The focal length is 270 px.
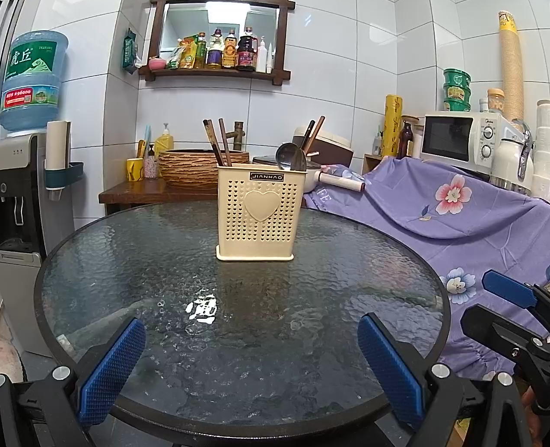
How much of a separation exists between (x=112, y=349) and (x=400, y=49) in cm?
188.6

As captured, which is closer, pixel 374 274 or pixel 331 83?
pixel 374 274

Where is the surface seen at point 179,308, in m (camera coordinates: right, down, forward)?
(-0.117, 0.104, 0.299)

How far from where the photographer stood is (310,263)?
1.537 ft

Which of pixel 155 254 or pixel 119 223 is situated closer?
pixel 155 254

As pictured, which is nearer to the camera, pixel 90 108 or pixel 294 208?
pixel 294 208

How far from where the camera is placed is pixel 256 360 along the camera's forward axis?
236 millimetres

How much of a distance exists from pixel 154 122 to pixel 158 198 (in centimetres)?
58.6

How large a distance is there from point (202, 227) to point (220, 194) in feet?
0.699

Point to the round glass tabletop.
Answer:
(132,261)

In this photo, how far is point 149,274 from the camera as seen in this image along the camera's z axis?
0.364 meters

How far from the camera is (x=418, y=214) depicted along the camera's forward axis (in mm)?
909

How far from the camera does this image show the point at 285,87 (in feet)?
4.262

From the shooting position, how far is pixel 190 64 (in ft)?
3.564

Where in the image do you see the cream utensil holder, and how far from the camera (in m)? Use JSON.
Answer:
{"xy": [255, 213], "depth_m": 0.423}

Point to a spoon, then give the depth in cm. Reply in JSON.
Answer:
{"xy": [287, 155], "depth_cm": 46.2}

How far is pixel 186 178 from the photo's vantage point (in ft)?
3.113

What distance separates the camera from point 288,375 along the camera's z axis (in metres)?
0.221

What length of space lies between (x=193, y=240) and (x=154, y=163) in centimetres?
82.4

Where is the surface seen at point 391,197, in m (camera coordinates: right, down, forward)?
(0.482, -0.111, 1.018)
